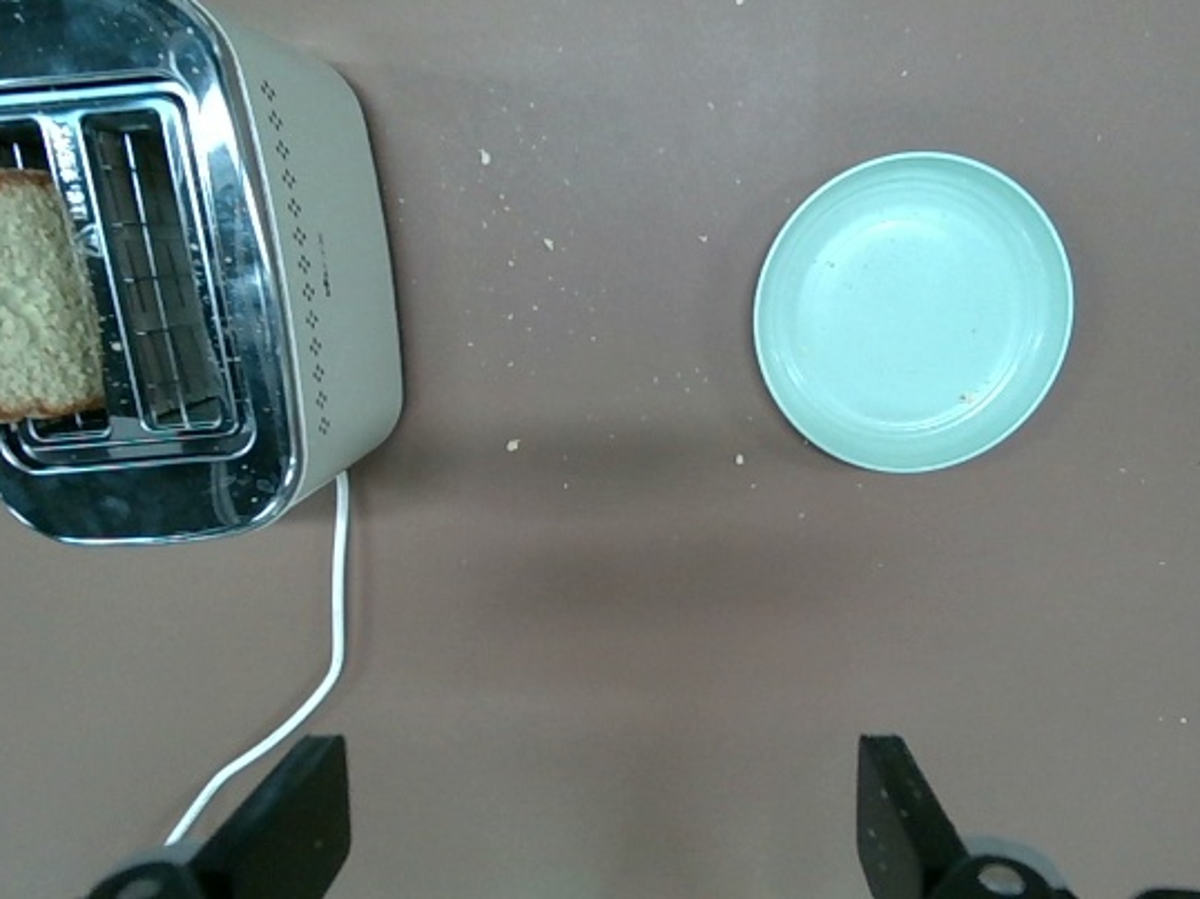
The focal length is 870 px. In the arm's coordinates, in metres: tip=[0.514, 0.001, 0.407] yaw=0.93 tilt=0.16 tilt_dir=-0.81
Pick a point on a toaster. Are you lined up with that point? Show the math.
Toaster: pixel (204, 150)
Where the gripper would land: (661, 368)
Error right in the picture ~ -0.188 m
Error up in the picture ~ 0.129 m
Picture right, in the arm's axes = (cos(yaw), sin(yaw)) = (cos(0.93), sin(0.93)) = (0.598, 0.802)
Picture up, in the arm's axes = (-sin(yaw), cos(yaw)) = (-0.802, 0.598)
Move = error right * picture right + error up * picture up = -0.188 * (0.598, 0.802) + 0.129 * (-0.802, 0.598) = (-0.216, -0.074) m
Goal = tip + move = (0.514, 0.001) + (-0.216, -0.074) = (0.298, -0.073) m
Length of the move = sqrt((-0.216)**2 + (-0.074)**2) = 0.228 m
Lined up (within 0.02 m)? 0.228 >= 0.02, so no
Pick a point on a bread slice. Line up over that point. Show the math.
Bread slice: pixel (21, 344)
Where the gripper would land: (661, 368)
Error right in the picture ~ -0.268 m
Error up in the picture ~ 0.050 m
Picture right, in the arm's axes = (cos(yaw), sin(yaw)) = (cos(0.93), sin(0.93)) = (0.598, 0.802)
Picture up, in the arm's axes = (-sin(yaw), cos(yaw)) = (-0.802, 0.598)
Move = error right * picture right + error up * picture up = -0.268 * (0.598, 0.802) + 0.050 * (-0.802, 0.598) = (-0.200, -0.185) m
Goal = tip + move = (0.514, 0.001) + (-0.200, -0.185) = (0.314, -0.184) m
Length of the move = sqrt((-0.200)**2 + (-0.185)**2) = 0.272 m
Already lined up (within 0.02 m)? 0.272 >= 0.02, so no
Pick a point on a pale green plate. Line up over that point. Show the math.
Pale green plate: pixel (913, 311)
Where the gripper would land: (661, 368)
Error right in the picture ~ 0.162 m
Error up in the picture ~ 0.036 m
Picture right, in the arm's axes = (cos(yaw), sin(yaw)) = (cos(0.93), sin(0.93)) = (0.598, 0.802)
Picture up, in the arm's axes = (-sin(yaw), cos(yaw)) = (-0.802, 0.598)
Move = error right * picture right + error up * picture up = 0.162 * (0.598, 0.802) + 0.036 * (-0.802, 0.598) = (0.068, 0.151) m
Goal = tip + move = (0.514, 0.001) + (0.068, 0.151) = (0.582, 0.152) m
Length of the move = sqrt(0.068**2 + 0.151**2) = 0.166 m
Already lined up (within 0.02 m)? 0.166 >= 0.02, so no
